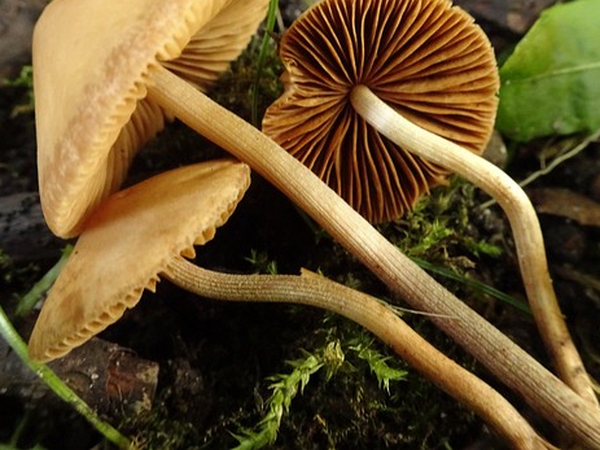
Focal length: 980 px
A straight line from the mushroom cap at (123, 57) to pixel (16, 234) would be 0.028 m long.
Of the mushroom cap at (123, 57) and pixel (16, 234), the more remote from the camera is pixel (16, 234).
The pale mushroom stem at (515, 215) lies at roughly 0.088 m from the camera.
